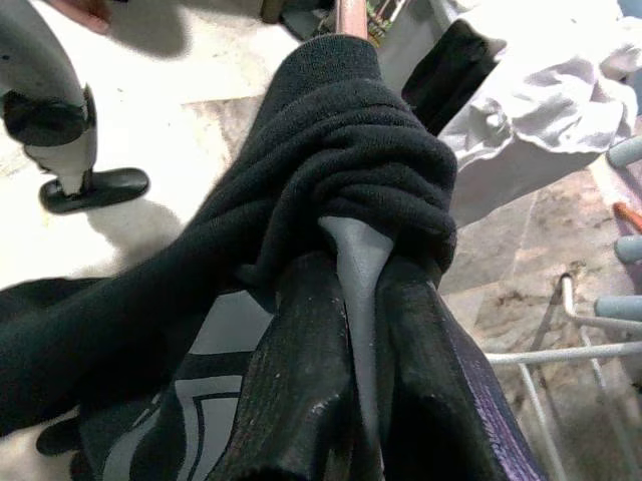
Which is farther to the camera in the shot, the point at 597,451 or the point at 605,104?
the point at 597,451

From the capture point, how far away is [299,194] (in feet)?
0.27

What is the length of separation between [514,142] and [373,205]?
14.75 inches

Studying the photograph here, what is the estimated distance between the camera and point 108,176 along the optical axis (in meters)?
0.75

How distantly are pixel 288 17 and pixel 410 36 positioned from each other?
2.225ft

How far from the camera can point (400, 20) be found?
0.48 meters

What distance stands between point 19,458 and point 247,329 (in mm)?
773

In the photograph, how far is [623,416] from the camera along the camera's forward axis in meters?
1.10

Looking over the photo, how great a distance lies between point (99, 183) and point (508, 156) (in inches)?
26.75

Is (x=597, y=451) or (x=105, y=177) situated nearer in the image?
(x=105, y=177)

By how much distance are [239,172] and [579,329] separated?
3.921 ft

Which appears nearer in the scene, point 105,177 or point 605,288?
point 105,177

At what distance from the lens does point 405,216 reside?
0.08 meters

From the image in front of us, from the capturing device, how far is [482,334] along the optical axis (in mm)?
1018

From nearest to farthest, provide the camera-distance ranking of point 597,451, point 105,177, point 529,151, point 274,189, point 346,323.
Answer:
point 346,323
point 274,189
point 529,151
point 105,177
point 597,451

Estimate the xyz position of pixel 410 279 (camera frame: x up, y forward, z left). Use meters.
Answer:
(-0.008, 0.072, -0.016)

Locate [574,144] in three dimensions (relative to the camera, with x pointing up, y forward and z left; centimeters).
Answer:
(9.5, 41.6, -25.9)

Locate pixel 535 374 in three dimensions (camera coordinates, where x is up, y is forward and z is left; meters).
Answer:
(-0.350, 1.032, -0.544)

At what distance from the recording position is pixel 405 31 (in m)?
0.47

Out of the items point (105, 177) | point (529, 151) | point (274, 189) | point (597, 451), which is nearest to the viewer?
point (274, 189)

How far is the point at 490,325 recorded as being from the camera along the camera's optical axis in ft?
3.39

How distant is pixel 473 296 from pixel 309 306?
105.5cm

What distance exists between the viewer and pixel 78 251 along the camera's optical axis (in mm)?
737
